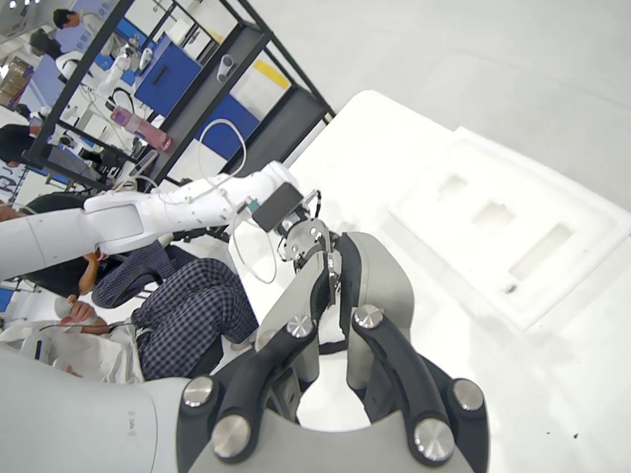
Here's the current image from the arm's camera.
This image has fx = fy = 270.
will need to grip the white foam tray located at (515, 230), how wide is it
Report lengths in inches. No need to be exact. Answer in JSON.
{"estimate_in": 11}
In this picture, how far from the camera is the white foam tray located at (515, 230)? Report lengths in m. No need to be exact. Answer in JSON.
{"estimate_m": 0.39}
